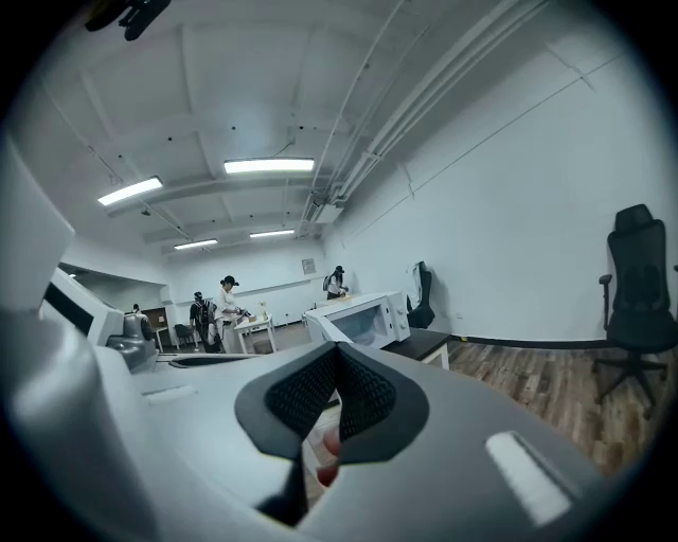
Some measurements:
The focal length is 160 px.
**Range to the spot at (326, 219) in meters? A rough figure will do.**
4.4 m.

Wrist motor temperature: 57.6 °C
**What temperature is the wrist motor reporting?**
57.6 °C

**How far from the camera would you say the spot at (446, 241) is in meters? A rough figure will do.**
1.9 m.

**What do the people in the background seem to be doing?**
They appear to be standing and working with things on tables.

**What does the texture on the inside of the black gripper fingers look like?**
The inner faces have a textured, grid-like pattern of small raised or recessed cells.

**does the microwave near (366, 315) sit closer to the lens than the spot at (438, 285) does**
Yep.

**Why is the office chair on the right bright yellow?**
It's black, not yellow.

